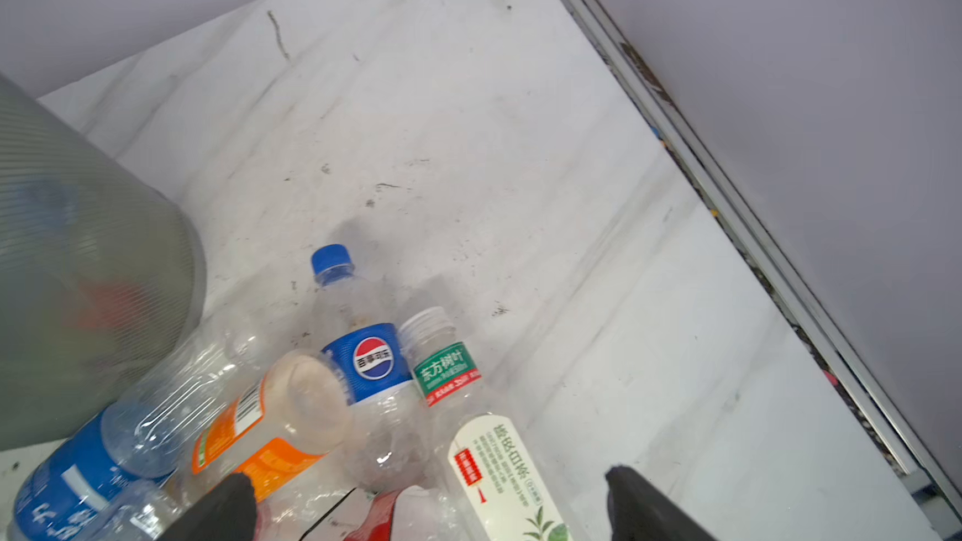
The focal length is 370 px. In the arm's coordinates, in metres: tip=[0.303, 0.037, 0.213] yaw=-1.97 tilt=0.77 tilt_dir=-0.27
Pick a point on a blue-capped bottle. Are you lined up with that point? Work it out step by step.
Blue-capped bottle: pixel (382, 446)
Where the gripper would land if lowered vertically: (451, 433)
Error right in the image ~ -0.044 m
Error up in the image ~ -0.007 m
Image right, in the arm's axes = (cos(yaw), sin(yaw)) = (cos(-1.97), sin(-1.97)) = (-0.389, -0.921)
Image up, in the arm's axes = (-sin(yaw), cos(yaw)) = (0.921, -0.389)
Move = error right * image right + error up * image up = -0.044 * (-0.389, -0.921) + (-0.007) * (0.921, -0.389) = (0.011, 0.043) m
Target = tip + move = (0.303, 0.037) + (0.011, 0.043) = (0.314, 0.080) m
Length of the move = sqrt(0.011**2 + 0.043**2) = 0.044 m
Lined up (within 0.02 m)? 0.044 >= 0.02, so no
